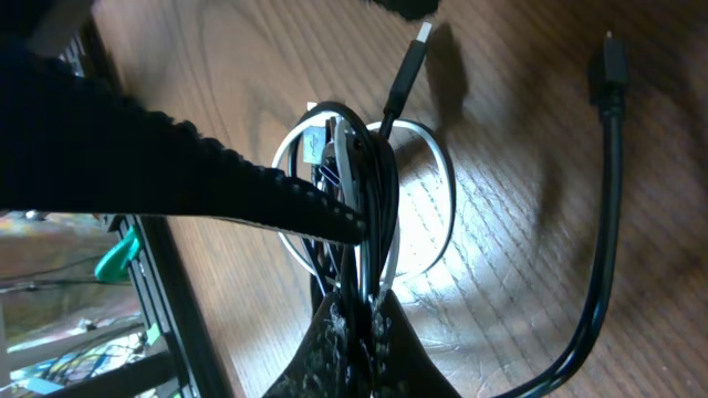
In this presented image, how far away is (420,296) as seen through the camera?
6.62 inches

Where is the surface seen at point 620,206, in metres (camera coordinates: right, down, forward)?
(0.087, 0.003, 0.115)

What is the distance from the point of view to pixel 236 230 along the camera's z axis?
0.261 m

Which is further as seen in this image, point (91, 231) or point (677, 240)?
point (91, 231)

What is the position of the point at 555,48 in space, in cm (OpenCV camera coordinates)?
(7.4, -5.4, 12.9)

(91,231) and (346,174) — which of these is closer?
(346,174)

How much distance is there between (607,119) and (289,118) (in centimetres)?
16.1

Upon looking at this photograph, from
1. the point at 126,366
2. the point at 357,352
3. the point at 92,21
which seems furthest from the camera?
the point at 92,21

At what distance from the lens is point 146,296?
322 millimetres

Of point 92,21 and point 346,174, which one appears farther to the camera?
point 92,21

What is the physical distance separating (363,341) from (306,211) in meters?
0.028

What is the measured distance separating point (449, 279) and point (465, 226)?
0.025 m

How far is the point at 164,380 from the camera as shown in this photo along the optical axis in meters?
0.273

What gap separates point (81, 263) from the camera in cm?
137.6

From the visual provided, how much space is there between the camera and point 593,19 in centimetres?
12.2

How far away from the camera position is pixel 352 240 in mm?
93

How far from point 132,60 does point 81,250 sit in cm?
134.6

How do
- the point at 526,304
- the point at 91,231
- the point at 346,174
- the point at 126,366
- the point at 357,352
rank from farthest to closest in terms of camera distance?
the point at 91,231 > the point at 126,366 > the point at 526,304 > the point at 346,174 > the point at 357,352

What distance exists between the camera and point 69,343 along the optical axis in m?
1.228

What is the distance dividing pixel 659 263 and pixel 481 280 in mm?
59

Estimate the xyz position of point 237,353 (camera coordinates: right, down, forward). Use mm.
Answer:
(-85, 116, 267)

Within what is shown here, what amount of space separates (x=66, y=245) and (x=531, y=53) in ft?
5.502

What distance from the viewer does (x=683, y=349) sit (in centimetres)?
11.1
